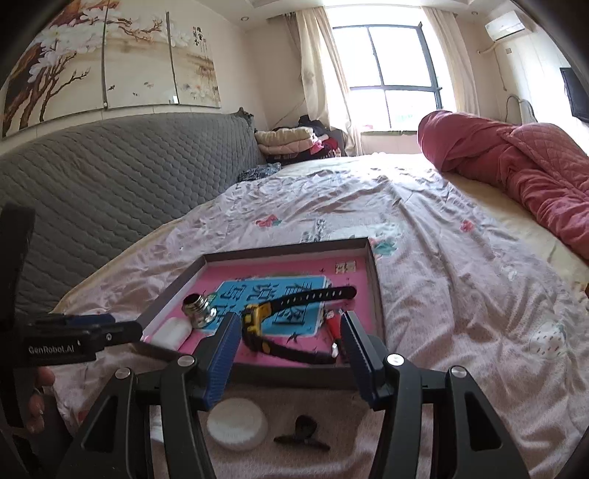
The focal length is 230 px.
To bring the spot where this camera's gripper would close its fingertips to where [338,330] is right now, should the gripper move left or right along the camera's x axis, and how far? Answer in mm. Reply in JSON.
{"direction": "right", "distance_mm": 42}

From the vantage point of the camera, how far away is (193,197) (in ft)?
3.37

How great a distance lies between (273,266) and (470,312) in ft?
0.97

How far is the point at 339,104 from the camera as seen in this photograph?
2.15 metres

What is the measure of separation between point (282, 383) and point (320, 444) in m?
0.06

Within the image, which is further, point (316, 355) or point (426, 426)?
point (316, 355)

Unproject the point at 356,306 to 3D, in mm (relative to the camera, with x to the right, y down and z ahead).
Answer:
(72, 54, 243)

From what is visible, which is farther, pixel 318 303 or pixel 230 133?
pixel 230 133

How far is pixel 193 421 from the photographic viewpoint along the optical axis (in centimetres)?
4.9

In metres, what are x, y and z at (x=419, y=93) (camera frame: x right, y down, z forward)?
(1.930, -2.483, 2.335)

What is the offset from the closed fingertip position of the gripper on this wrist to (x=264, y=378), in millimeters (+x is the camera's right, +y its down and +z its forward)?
(-25, 65, 42)

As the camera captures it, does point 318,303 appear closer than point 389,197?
Yes

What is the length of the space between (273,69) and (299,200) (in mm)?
2720

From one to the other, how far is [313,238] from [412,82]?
364.4cm

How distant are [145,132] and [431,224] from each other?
1.13 m

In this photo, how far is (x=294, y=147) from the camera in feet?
5.78

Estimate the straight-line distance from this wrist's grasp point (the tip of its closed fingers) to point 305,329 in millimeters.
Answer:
108

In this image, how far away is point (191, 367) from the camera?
70 mm

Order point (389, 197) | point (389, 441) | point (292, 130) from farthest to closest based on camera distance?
1. point (292, 130)
2. point (389, 197)
3. point (389, 441)

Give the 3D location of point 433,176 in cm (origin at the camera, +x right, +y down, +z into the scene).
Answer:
(51.0, -29.2, 66.2)

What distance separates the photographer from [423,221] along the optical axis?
398 mm

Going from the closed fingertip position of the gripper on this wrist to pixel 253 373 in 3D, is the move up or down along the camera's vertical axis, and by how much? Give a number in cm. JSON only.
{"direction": "down", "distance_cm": 6.1}

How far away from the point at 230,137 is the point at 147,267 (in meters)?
1.27

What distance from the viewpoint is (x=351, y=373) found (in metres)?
0.15

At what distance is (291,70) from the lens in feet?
6.99

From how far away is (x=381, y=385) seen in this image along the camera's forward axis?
6.7 cm

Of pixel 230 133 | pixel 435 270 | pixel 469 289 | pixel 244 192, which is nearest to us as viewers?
pixel 469 289
